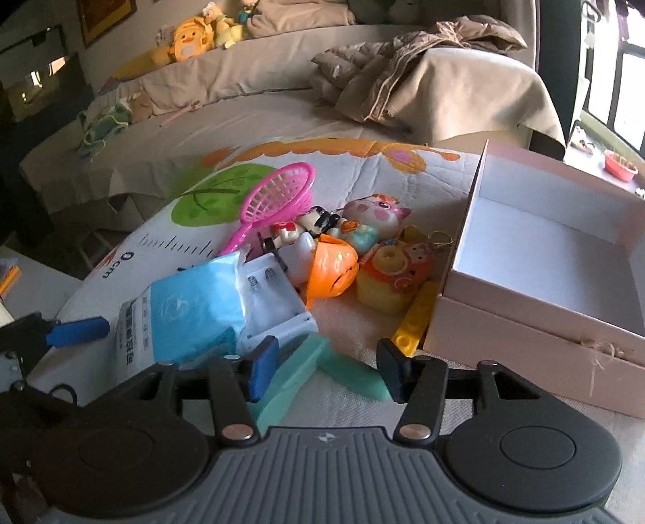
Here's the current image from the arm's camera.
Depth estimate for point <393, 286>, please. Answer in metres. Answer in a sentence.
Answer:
Point <393, 286> lies at roughly 0.188m from the camera.
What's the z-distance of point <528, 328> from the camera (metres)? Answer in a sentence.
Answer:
Relative to the camera, point <528, 328> sits at a depth of 0.124m.
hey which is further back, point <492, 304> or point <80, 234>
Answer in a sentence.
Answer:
Checking point <492, 304> against point <80, 234>, the farther from the camera turns out to be point <80, 234>.
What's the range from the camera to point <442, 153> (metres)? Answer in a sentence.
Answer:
Seen from the camera, point <442, 153> lies at a depth of 0.342m.
